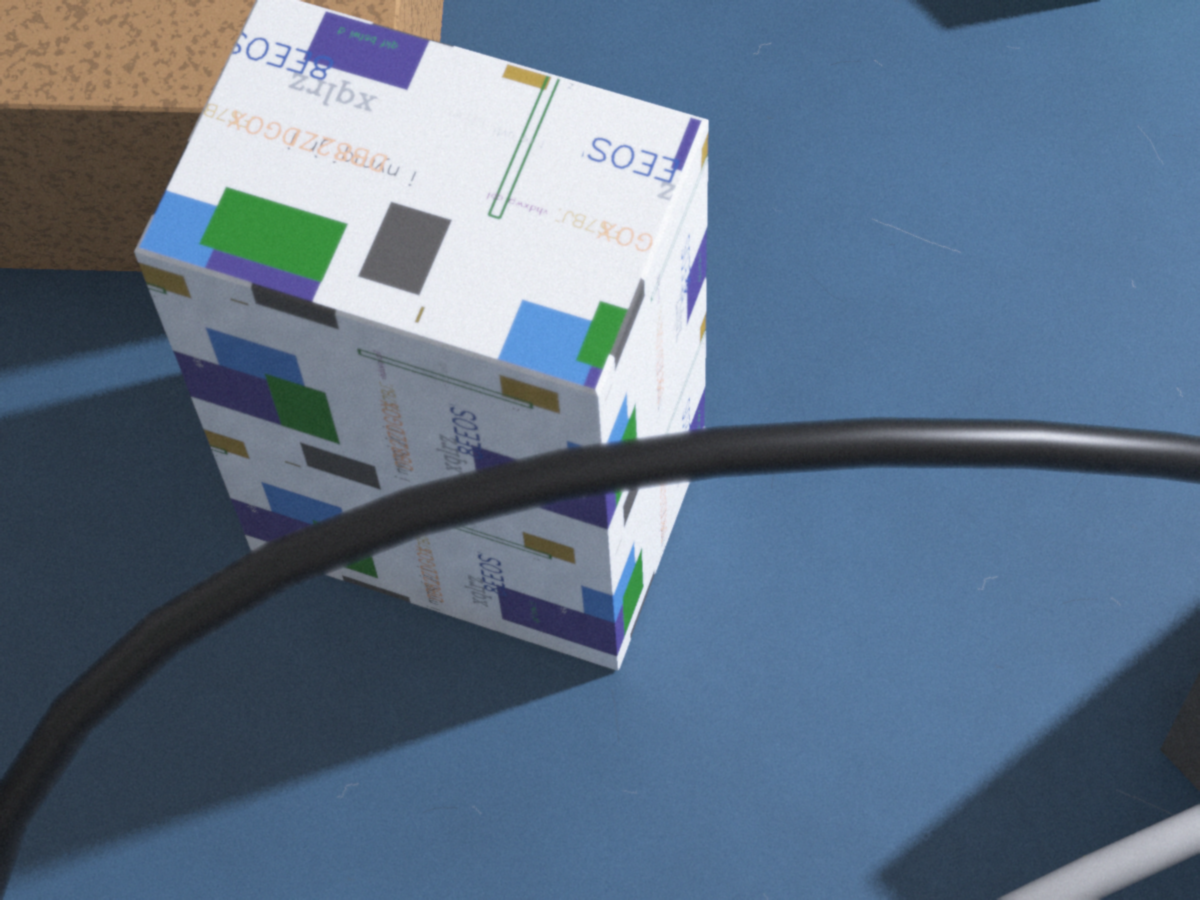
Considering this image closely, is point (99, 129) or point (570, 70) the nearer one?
point (99, 129)

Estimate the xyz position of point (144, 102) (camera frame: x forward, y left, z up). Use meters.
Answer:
(0.606, 0.102, 0.078)

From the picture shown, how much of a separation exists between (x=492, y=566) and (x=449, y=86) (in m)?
0.12

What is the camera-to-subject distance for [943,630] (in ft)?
2.07

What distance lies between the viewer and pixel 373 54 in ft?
1.72

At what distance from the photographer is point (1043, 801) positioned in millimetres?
614

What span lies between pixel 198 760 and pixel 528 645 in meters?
0.08

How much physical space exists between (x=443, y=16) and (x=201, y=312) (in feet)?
0.67

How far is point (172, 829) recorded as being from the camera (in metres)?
0.62

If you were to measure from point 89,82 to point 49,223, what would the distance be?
58 mm

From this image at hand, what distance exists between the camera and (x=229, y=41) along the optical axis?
2.009 feet

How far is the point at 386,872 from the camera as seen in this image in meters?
0.61

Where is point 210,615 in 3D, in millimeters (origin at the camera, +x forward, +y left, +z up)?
(322, 46, -20)

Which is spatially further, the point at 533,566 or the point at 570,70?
the point at 570,70

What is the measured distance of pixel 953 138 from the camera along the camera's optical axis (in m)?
0.69

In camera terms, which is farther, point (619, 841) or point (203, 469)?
point (203, 469)

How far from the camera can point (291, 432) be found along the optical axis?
0.56 m
